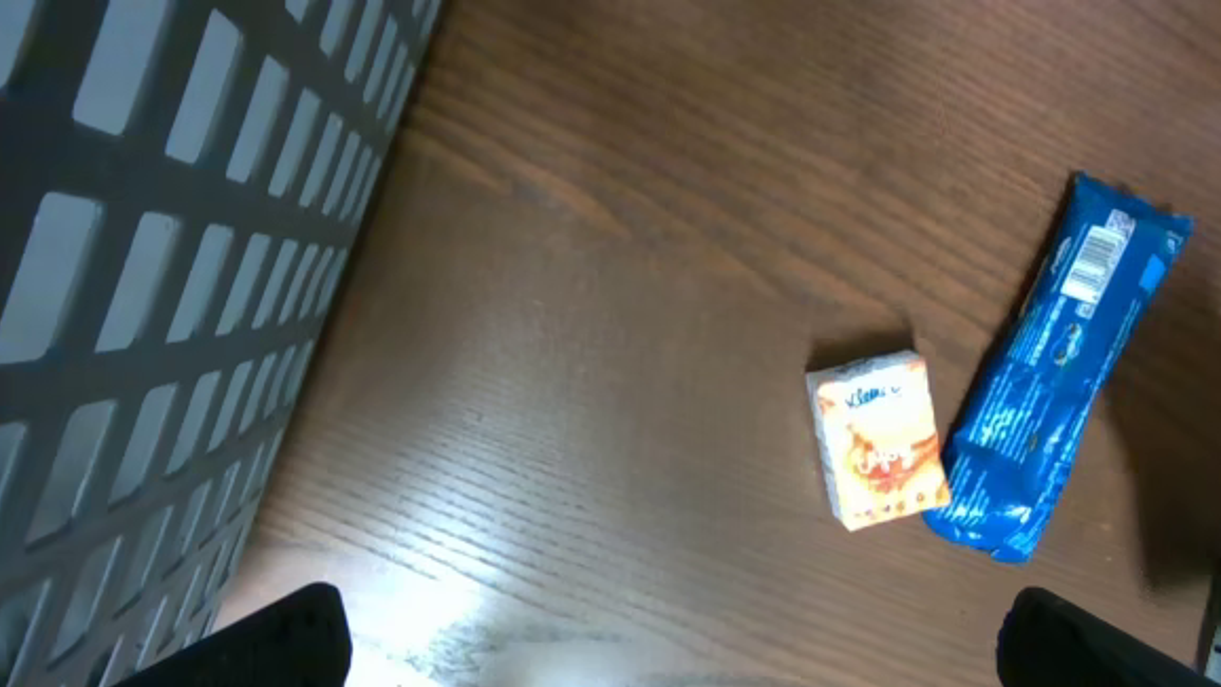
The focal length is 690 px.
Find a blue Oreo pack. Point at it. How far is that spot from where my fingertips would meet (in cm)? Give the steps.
Where the fingertips would meet: at (663, 625), depth ≈ 9.5 cm
Blue Oreo pack: at (1118, 242), depth ≈ 31.8 cm
Ahead = object depth - fingertip depth = 31.8 - 9.5 = 22.3 cm
Right of the fingertips ≈ 21.0 cm
Down from the fingertips ≈ -9.9 cm
Straight-line distance = sqrt(ahead^2 + right^2 + down^2) = sqrt(22.3^2 + 21.0^2 + (-9.9)^2) = 32.2 cm
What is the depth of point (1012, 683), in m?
0.09
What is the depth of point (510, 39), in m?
0.30
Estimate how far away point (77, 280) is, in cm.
11.3
